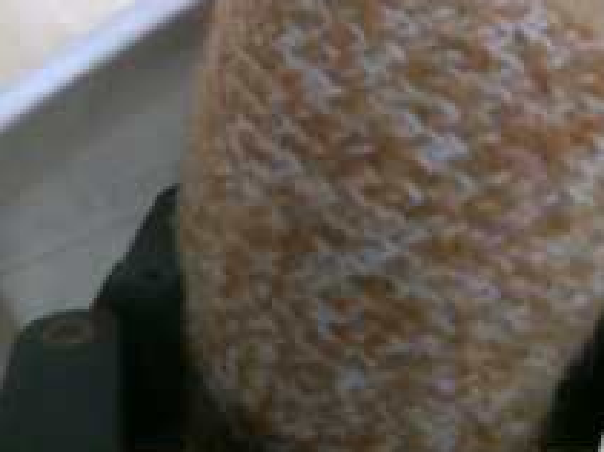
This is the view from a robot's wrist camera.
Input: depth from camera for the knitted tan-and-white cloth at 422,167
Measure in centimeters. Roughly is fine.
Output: The knitted tan-and-white cloth at 422,167 sits about 6 centimeters away.
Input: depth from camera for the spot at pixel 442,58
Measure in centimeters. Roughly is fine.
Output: The spot at pixel 442,58 sits about 6 centimeters away.
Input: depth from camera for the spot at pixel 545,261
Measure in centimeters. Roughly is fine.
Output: The spot at pixel 545,261 sits about 7 centimeters away.
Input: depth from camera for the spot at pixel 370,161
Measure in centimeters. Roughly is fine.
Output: The spot at pixel 370,161 sits about 6 centimeters away.
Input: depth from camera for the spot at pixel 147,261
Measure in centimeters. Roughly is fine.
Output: The spot at pixel 147,261 sits about 8 centimeters away.
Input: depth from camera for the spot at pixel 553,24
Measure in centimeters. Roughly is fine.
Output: The spot at pixel 553,24 sits about 6 centimeters away.
